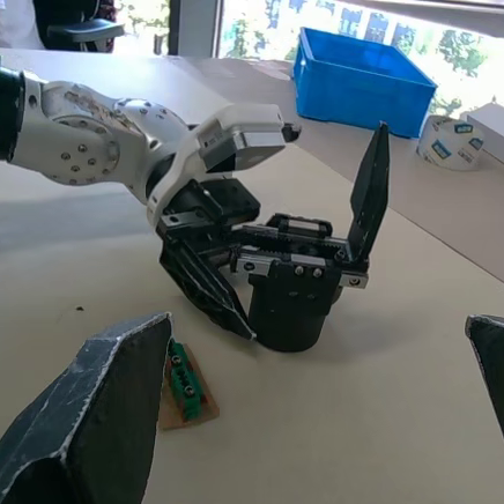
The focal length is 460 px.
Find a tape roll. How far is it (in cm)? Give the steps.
Position in the image: (451, 143)
Edges: (422, 134), (480, 153)
Span in pixels = sqrt((480 - 422)^2 + (153 - 134)^2) = 61 px
Actual span ≈ 7.9 cm
Distance = focal length * actual span / span in pixels = 460 * 7.9 / 61 = 59.6 cm
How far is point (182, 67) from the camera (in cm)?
79.1
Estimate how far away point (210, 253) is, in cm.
26.6
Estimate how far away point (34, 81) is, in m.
0.267
